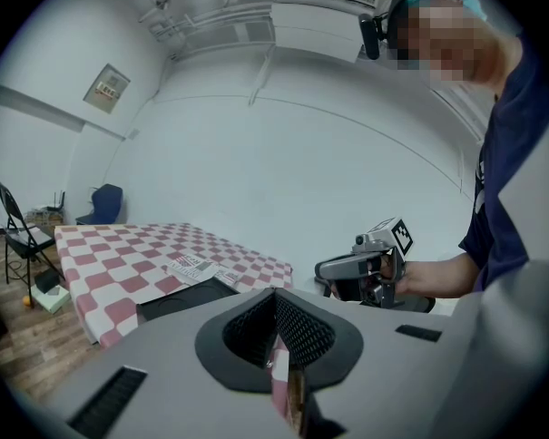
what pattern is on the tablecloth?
It has a pink-and-white checkered pattern.

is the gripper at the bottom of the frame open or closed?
Looks closed or nearly closed

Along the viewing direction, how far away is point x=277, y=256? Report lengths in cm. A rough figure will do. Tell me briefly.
Point x=277, y=256 lies at roughly 108 cm from the camera.

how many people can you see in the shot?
There's one person, over on the right.

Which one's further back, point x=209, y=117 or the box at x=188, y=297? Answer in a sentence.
When point x=209, y=117 and the box at x=188, y=297 are compared by camera distance, the farther is point x=209, y=117.

